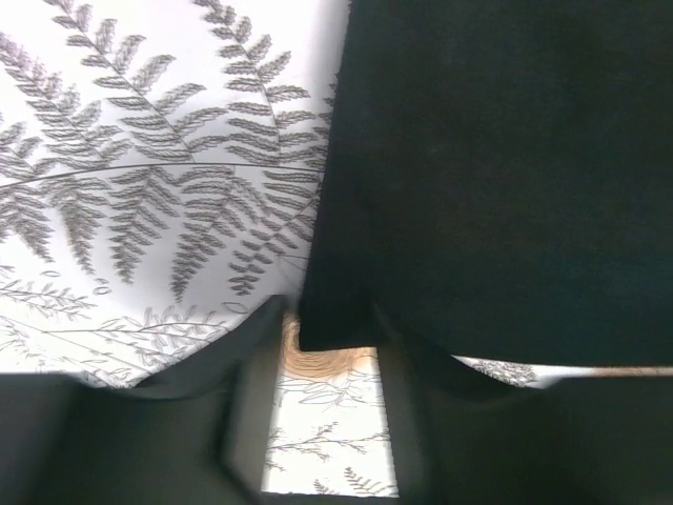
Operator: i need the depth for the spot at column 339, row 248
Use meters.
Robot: 0.135 m or so.
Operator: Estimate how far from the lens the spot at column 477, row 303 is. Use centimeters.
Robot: Somewhere near 14.9 cm.
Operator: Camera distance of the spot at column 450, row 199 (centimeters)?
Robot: That's 12.6 cm.
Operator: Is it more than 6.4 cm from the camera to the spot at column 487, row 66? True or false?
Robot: true
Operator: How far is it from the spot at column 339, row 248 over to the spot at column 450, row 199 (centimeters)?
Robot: roughly 3.8 cm
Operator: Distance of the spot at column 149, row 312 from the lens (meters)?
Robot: Estimated at 0.150 m.
